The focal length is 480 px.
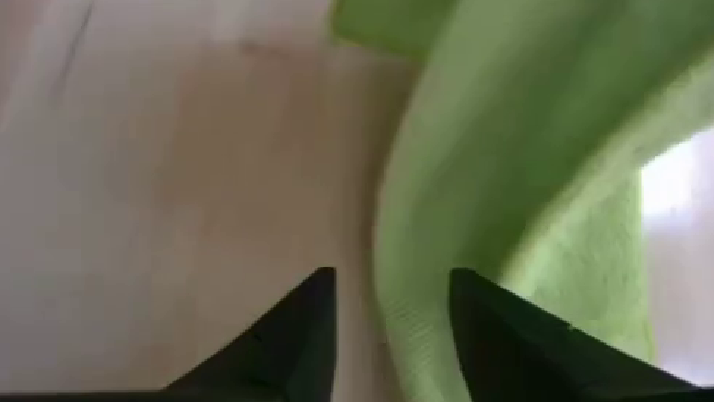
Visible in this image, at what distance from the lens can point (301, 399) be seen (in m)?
0.067

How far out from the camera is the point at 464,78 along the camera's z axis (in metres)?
0.103

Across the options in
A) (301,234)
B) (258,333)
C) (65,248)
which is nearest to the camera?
(258,333)

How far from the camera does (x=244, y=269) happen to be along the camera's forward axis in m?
0.132

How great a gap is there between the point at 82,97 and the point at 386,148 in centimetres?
9.4

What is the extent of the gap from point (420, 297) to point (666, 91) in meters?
0.073

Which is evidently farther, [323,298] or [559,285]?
[559,285]

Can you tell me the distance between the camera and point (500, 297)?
0.088 meters

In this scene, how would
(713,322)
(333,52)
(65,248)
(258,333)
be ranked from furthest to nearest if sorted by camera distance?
(713,322), (333,52), (65,248), (258,333)

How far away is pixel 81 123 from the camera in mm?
129

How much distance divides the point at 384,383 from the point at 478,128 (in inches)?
3.02

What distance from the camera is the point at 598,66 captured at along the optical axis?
0.314ft

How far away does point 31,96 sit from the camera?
0.416 feet

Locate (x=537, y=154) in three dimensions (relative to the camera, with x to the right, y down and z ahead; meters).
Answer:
(0.041, -0.011, 0.109)

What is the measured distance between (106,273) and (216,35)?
0.083 m

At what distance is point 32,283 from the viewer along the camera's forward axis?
111mm

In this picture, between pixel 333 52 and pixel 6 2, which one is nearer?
pixel 6 2

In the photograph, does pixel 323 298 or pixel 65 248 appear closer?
pixel 323 298

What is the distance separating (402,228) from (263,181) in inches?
1.85

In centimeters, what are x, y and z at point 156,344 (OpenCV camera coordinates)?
(-4.9, 3.5, 11.7)

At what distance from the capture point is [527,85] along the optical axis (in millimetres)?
102

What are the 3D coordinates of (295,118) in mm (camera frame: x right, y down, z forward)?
(-20, -27, 157)
